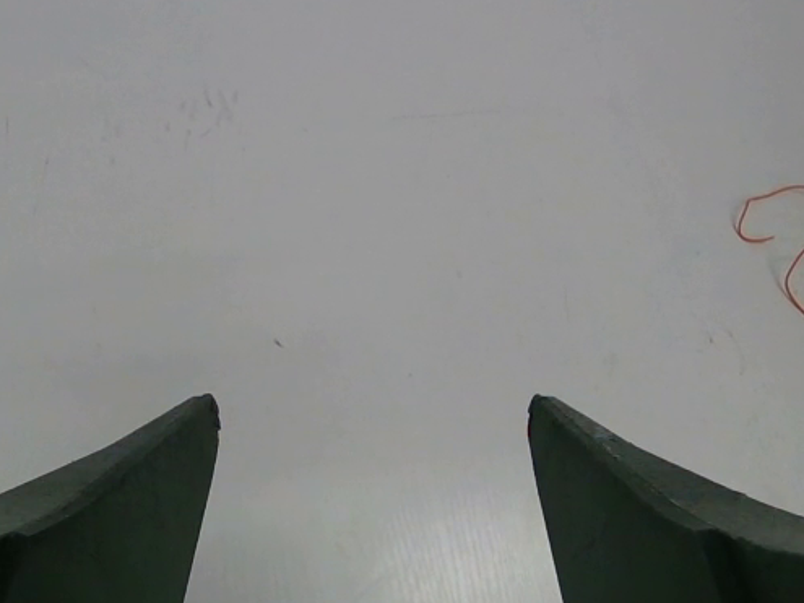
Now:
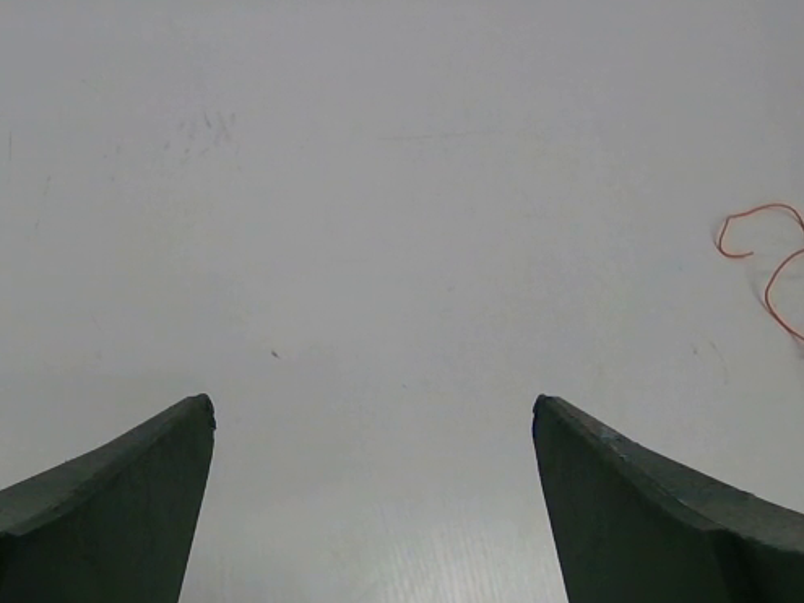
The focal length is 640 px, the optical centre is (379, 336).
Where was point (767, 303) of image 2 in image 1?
[787, 289]
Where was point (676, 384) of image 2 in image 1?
[691, 374]
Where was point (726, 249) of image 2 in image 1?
[746, 233]
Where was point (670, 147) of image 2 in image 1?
[688, 125]
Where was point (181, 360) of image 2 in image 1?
[182, 349]
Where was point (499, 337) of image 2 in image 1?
[508, 325]
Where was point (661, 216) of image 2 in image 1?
[678, 199]
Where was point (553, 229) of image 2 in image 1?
[565, 213]
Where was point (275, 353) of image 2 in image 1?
[278, 342]
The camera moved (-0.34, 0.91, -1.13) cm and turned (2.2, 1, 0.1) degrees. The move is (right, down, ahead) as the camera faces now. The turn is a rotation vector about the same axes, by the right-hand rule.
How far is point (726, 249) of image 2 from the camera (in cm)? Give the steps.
Same point in image 1: (746, 233)
Lens distortion: small
Without the rotation = (746, 233) rotated by (-2.2, -1, -0.1) degrees = (729, 258)
Parallax in y = 258 - 249 = 9 px, too small to triangulate
Estimated depth ~ 50.4 cm
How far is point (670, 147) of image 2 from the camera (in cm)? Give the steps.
Same point in image 1: (688, 125)
Lens distortion: small
Without the rotation = (688, 125) rotated by (-2.2, -1, -0.1) degrees = (670, 153)
Parallax in y = 153 - 147 = 6 px, too small to triangulate
Estimated depth ~ 54.1 cm
